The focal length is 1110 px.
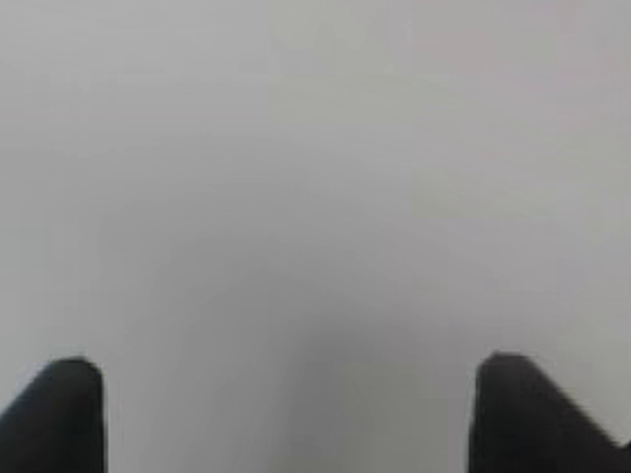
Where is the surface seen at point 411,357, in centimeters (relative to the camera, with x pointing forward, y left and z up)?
(34.3, -2.9, -3.6)

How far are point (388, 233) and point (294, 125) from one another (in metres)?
0.044

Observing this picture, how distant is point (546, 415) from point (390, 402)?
9.46 inches

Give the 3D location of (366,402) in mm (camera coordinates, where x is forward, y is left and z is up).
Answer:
(342, -15, -50)

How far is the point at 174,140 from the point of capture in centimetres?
33.1

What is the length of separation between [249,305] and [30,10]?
0.362ft

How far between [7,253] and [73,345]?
34 mm

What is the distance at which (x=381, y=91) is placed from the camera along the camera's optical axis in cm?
33.5

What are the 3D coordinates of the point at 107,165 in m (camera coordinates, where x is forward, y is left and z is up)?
(0.330, 0.063, 0.021)

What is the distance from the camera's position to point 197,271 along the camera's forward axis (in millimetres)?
335

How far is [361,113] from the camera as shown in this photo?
0.335 meters

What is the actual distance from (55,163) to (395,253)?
0.349 feet

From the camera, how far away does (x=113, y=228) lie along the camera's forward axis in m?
0.332

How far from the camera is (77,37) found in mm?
326

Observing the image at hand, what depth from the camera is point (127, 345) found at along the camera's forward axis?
1.098ft

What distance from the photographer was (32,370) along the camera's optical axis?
1.093 feet

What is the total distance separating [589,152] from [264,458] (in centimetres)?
13.6

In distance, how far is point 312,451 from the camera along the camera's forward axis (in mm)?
342
